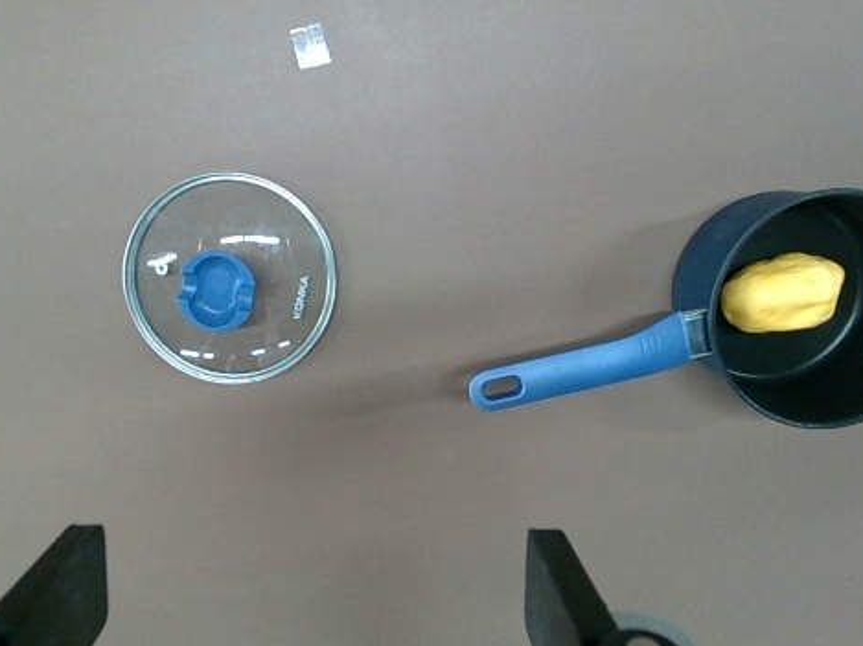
gripper aperture needed for the blue knob at <218, 291>? Reply in plain English.
Best guess: 2.1 in.
What depth would a depth sensor at the camera report for the small pale scrap at <311, 52>? Reply in plain English.
That's 21.7 in.
Measure the straight-line distance from the blue knob at <218, 291> to the small pale scrap at <311, 52>. Reply in plain English.
I get 7.8 in.
